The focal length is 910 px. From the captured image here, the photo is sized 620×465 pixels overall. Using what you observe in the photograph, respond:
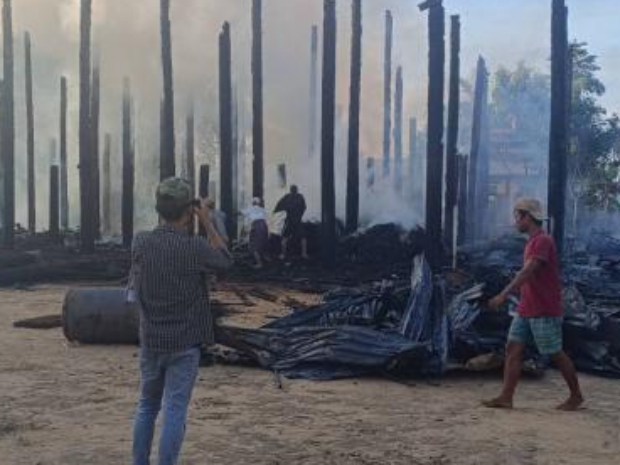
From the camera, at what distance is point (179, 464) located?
4998mm

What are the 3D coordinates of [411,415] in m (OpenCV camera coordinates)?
(0.71, 1.28, 6.40)

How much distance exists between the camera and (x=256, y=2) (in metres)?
21.7

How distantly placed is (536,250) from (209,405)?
2.56 m

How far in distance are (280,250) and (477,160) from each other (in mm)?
11435

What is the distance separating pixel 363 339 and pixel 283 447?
2776 millimetres

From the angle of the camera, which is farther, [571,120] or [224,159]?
[571,120]

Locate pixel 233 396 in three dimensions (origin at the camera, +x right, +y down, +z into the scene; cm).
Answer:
(-58, 124, 687)

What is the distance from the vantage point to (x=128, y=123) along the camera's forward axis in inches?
994

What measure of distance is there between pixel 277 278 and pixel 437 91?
4527 mm

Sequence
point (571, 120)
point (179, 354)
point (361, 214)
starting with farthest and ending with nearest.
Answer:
point (571, 120)
point (361, 214)
point (179, 354)

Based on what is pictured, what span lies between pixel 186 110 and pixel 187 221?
29.3 metres

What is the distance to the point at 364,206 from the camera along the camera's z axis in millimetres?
28011

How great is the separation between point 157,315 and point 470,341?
4.39 metres

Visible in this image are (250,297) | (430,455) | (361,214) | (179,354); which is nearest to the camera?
(179,354)

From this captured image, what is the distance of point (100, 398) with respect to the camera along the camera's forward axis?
21.9ft

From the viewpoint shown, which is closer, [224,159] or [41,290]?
[41,290]

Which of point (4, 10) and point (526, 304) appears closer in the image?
point (526, 304)

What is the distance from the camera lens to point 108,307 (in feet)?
29.9

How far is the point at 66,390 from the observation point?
6.95 meters

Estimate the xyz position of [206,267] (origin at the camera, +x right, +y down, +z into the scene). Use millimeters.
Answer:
(-509, 170, 4458)

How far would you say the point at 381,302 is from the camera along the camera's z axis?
965 centimetres

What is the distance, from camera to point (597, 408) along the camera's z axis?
680 cm
